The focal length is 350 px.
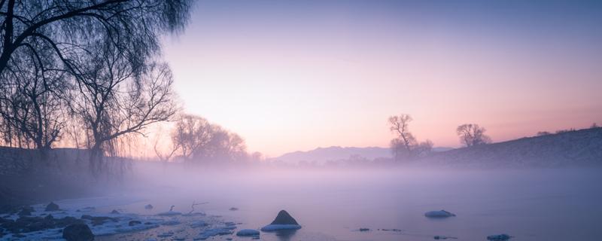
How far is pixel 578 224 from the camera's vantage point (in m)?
11.2

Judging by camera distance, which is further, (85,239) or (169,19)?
(85,239)

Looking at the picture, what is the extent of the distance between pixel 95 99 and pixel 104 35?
1188 mm

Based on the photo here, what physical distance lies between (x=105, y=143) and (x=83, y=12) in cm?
339

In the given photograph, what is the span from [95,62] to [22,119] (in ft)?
5.79

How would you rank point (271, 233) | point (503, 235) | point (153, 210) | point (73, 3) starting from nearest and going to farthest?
point (73, 3), point (503, 235), point (271, 233), point (153, 210)

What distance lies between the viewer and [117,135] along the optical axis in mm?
8227

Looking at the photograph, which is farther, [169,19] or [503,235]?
[503,235]

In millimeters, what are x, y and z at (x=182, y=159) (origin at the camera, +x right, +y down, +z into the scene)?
(-23503, 7685, 69938)

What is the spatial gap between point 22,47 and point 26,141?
1.83 metres

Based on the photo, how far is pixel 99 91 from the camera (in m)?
6.24

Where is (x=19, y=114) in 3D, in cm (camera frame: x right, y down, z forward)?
(-523, -10, 654)

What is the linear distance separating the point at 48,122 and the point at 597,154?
1780 inches

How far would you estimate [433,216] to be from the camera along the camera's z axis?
48.9ft

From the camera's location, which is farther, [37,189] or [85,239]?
[37,189]

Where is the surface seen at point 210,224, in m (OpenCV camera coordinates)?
(-3.71, 4.27, 14.45)

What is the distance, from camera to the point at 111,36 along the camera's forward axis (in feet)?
20.4

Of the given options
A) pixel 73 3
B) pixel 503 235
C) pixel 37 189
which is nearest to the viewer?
pixel 73 3

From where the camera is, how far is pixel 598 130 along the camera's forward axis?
3684 centimetres

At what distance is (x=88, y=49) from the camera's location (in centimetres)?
646

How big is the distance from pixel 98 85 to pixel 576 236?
12.4m

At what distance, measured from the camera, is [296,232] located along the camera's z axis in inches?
494

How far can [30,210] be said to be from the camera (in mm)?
16797
